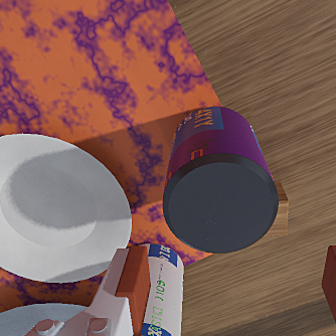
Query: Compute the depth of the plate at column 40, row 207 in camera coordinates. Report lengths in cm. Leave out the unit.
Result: 36.2
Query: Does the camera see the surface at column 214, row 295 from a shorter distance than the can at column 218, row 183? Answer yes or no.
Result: No.
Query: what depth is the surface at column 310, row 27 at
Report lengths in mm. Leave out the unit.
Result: 281
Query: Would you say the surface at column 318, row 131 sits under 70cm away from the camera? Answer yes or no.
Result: Yes.
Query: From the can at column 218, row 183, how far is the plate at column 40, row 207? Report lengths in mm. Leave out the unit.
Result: 209
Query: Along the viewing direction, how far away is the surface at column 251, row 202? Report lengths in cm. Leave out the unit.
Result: 22.4
